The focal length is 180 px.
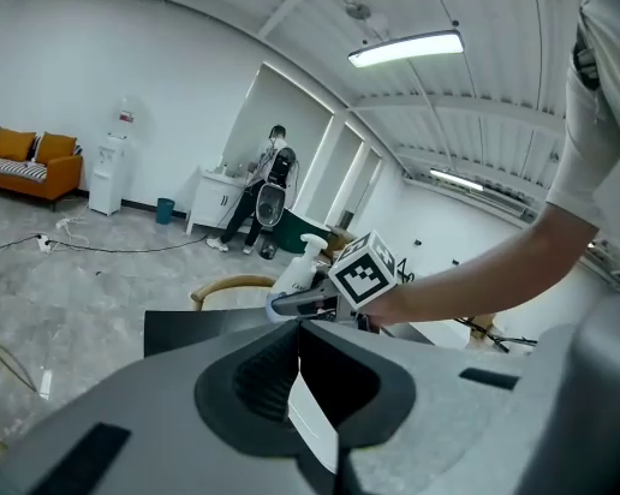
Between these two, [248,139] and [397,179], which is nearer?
[248,139]

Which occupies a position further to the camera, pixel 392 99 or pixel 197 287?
pixel 392 99

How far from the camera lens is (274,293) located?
11.72 inches

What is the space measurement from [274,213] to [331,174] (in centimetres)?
203.6

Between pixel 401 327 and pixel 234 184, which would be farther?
pixel 234 184

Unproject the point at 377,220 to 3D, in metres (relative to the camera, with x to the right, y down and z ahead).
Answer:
(1.873, -0.728, 4.845)

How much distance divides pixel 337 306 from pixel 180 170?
2.55m

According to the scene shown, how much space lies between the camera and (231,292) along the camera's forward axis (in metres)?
1.41

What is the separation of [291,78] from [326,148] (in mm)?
1280

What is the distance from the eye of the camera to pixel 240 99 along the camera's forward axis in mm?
1851

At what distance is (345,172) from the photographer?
3.64 meters

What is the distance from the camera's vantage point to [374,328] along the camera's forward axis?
0.905 ft

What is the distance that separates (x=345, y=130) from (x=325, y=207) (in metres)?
1.61

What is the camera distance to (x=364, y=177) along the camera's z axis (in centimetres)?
402.1

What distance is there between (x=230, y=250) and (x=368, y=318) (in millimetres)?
2037

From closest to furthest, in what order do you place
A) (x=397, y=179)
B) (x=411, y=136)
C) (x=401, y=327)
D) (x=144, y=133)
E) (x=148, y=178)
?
(x=401, y=327) < (x=144, y=133) < (x=148, y=178) < (x=411, y=136) < (x=397, y=179)

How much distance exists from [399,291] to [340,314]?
0.09 m

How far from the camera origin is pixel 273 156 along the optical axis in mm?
1723

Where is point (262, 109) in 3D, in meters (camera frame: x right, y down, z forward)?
(-0.643, -1.942, 2.101)

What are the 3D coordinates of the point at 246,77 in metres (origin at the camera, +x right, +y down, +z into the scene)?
(-0.793, -2.242, 1.729)

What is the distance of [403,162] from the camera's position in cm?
405.4

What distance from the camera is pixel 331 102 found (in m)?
2.58

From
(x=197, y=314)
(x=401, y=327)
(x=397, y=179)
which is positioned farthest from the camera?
(x=397, y=179)
